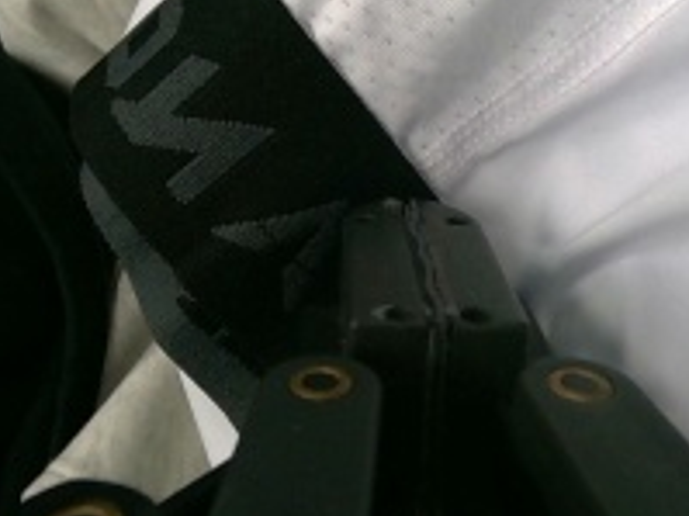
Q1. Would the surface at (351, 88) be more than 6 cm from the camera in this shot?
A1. Yes.

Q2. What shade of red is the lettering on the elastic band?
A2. It isn't red; it's grey.

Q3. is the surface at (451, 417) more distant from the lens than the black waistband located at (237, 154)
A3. No.

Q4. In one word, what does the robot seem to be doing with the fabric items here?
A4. Sorting

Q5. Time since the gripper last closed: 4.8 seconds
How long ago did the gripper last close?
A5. The gripper last closed 4.8 seconds ago.

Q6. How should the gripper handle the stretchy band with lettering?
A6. Pinch it firmly by its edge and move slowly, since it is soft and can stretch or slip.

